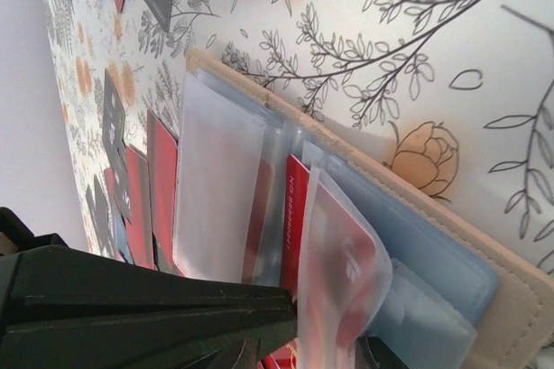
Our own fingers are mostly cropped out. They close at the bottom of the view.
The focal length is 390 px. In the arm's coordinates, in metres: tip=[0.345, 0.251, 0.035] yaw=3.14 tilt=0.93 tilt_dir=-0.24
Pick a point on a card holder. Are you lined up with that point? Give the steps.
Card holder: at (525, 311)
Spot straight below the gripper: (354, 337)
Offset right in the picture ≈ 0.037 m
Offset up in the picture ≈ 0.019 m
Picture right, in the arm's axes = (cos(yaw), sin(yaw)) = (cos(3.14), sin(3.14)) = (-1.000, 0.002)
Picture up, in the arm's axes = (-sin(yaw), cos(yaw)) = (-0.002, -1.000)
Move = offset right · picture right + offset up · picture up = 0.037 · (-1.000, 0.002) + 0.019 · (-0.002, -1.000) = (-0.037, -0.019) m
New position = tip + move = (0.345, 0.251) + (-0.037, -0.019) = (0.308, 0.232) m
Length of the move = √((-0.037)² + (-0.019)²) = 0.042 m
Lined up (within 0.02 m)? 0.042 ≥ 0.02, so no
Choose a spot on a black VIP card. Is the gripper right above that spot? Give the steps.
Black VIP card: at (114, 115)
Spot straight below the gripper: (354, 337)
Offset right in the picture ≈ -0.288 m
Offset up in the picture ≈ 0.064 m
Picture right, in the arm's axes = (cos(yaw), sin(yaw)) = (cos(3.14), sin(3.14)) = (-1.000, 0.002)
Picture up, in the arm's axes = (-sin(yaw), cos(yaw)) = (-0.002, -1.000)
Move = offset right · picture right + offset up · picture up = -0.288 · (-1.000, 0.002) + 0.064 · (-0.002, -1.000) = (0.288, -0.065) m
New position = tip + move = (0.345, 0.251) + (0.288, -0.065) = (0.633, 0.186) m
Length of the move = √(0.288² + (-0.065)²) = 0.295 m
Lined up (within 0.02 m)? 0.295 ≥ 0.02, so no
